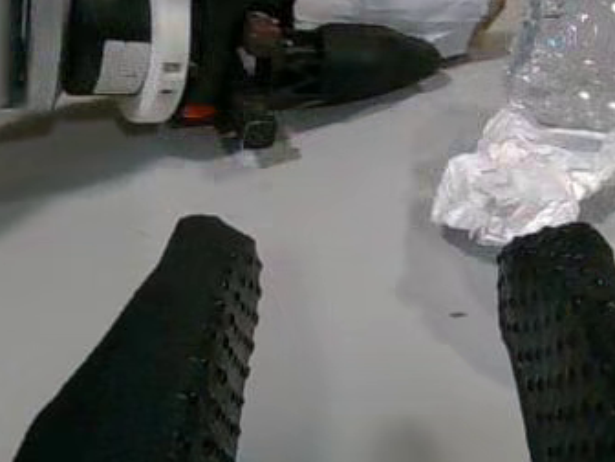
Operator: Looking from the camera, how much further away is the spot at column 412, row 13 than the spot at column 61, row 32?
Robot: 5.3 centimetres.
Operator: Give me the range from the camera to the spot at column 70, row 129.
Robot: 27.0 centimetres.
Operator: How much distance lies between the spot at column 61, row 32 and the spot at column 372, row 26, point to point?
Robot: 10.6 centimetres.
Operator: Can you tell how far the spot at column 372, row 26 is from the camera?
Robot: 25.7 centimetres.
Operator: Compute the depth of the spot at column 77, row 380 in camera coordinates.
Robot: 7.0 centimetres.
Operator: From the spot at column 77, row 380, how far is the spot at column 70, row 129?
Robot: 21.6 centimetres.
